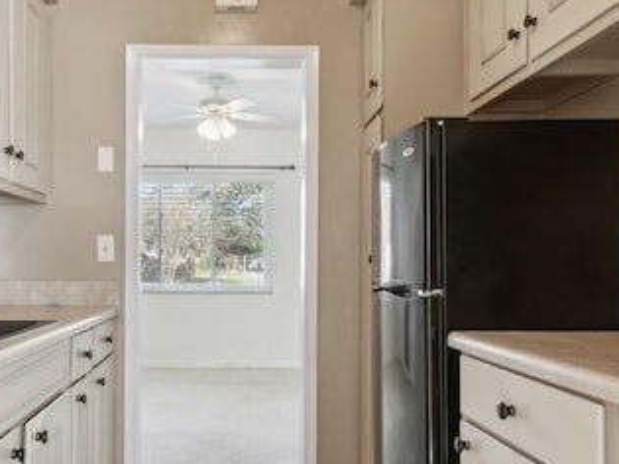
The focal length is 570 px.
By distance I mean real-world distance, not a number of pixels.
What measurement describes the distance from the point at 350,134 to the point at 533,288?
1.27 m

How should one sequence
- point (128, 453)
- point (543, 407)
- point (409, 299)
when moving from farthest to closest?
point (128, 453), point (409, 299), point (543, 407)

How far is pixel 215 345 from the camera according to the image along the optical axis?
232 inches

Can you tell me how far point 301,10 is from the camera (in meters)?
2.73

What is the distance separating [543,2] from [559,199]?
59cm

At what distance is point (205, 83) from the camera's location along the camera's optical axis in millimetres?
4521

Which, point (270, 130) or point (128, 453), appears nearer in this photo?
point (128, 453)

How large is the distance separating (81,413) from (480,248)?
4.56 feet

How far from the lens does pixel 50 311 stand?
211cm

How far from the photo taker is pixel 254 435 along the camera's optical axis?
3.57 m

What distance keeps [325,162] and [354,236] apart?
37cm

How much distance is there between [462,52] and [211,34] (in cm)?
110

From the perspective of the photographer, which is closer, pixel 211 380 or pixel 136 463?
pixel 136 463

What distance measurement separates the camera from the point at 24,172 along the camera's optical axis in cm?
211

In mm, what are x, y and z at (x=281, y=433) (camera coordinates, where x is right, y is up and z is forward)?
(-191, -1323, 3637)

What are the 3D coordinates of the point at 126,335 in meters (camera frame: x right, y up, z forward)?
(-0.84, -0.47, 2.48)

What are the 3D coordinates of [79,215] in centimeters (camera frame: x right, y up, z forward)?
(-106, 8, 249)

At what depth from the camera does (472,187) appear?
166 centimetres

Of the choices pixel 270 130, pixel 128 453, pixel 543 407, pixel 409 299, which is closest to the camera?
pixel 543 407

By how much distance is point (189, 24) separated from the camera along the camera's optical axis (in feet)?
8.64

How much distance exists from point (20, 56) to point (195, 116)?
10.7ft

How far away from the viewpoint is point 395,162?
190 centimetres

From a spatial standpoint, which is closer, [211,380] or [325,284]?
[325,284]
